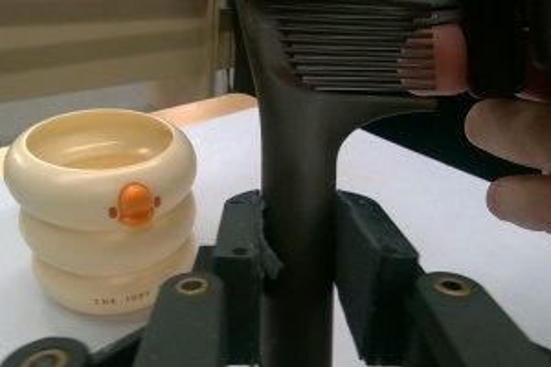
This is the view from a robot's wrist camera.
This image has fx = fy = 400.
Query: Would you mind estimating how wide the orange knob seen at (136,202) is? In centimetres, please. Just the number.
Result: 1.7
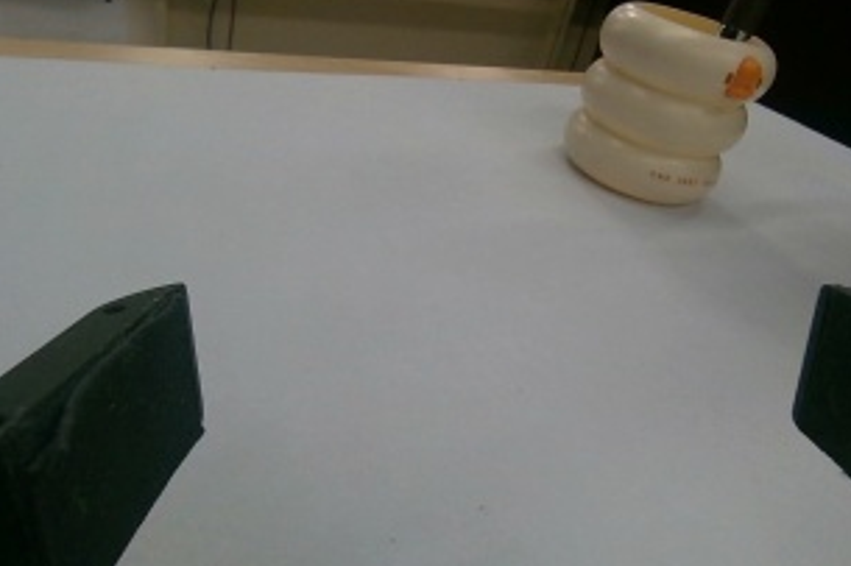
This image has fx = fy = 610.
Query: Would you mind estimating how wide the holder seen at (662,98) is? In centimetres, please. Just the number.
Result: 9.8
